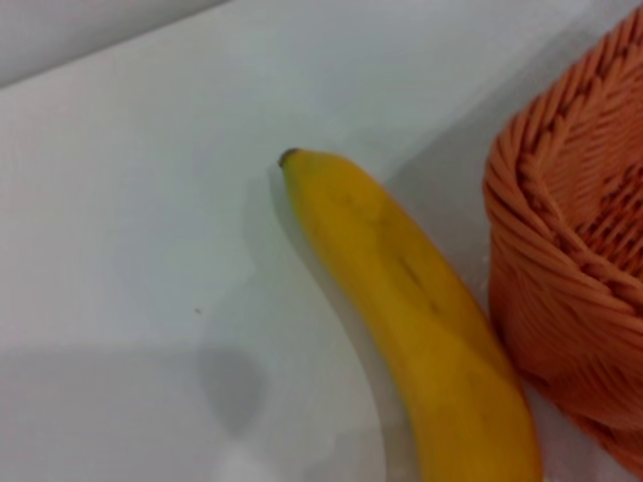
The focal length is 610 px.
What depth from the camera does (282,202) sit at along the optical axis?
264 mm

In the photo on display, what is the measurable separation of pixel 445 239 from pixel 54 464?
0.172 metres

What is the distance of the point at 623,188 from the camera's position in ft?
0.910

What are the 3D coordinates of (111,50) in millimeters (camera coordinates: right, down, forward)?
(-97, -92, 293)

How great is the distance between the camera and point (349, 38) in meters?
0.323

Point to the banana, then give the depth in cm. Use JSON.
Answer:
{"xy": [423, 321], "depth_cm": 20.7}

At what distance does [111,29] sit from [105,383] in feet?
0.587

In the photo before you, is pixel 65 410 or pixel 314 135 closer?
pixel 65 410

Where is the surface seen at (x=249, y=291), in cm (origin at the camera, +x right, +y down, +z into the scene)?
(-2.6, 1.9, 24.0)

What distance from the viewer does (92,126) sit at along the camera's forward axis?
270mm

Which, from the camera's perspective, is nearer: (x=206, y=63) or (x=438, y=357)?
(x=438, y=357)

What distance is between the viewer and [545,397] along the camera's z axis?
0.227 m

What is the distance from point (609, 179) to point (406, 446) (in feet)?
0.477

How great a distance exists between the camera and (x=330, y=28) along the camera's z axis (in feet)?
1.067

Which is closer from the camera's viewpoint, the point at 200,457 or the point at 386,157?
the point at 200,457

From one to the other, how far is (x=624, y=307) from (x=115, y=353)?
0.164m

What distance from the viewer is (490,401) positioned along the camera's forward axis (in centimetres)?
19.4

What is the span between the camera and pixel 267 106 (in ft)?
0.954
